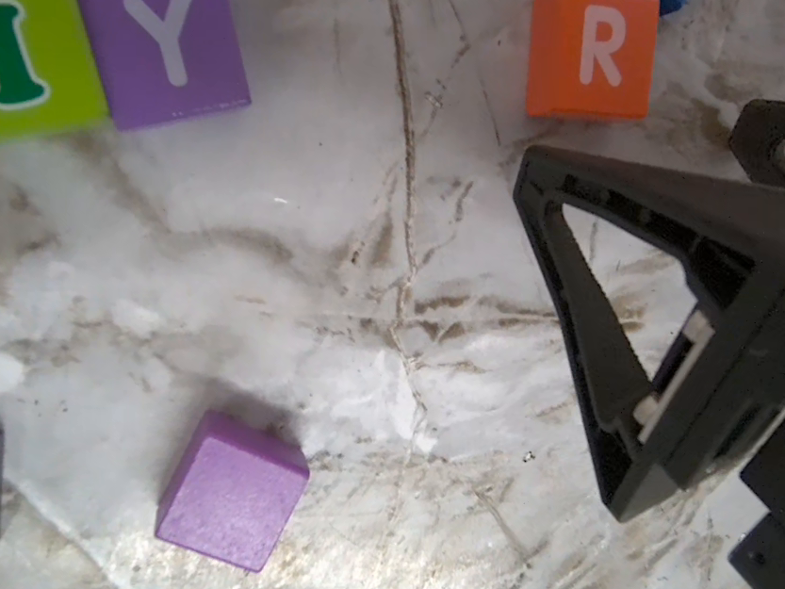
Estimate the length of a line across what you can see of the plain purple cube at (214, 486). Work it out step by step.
Real size ≈ 3.2 cm
Edge pixels: (175, 467), (287, 521)
Size in the image = √((287 − 175)² + (521 − 467)²) = 124 px
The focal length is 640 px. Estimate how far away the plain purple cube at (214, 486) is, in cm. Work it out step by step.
Distance from the camera = focal length × real size ÷ size in the image = 640 × 3.2 ÷ 124 = 16.5 cm
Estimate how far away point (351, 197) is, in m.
0.17
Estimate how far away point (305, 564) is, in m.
0.19
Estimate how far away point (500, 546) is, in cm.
21.0
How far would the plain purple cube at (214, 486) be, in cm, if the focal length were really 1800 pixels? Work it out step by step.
Distance from the camera = focal length × real size ÷ size in the image = 1800 × 3.2 ÷ 124 = 46.5 cm
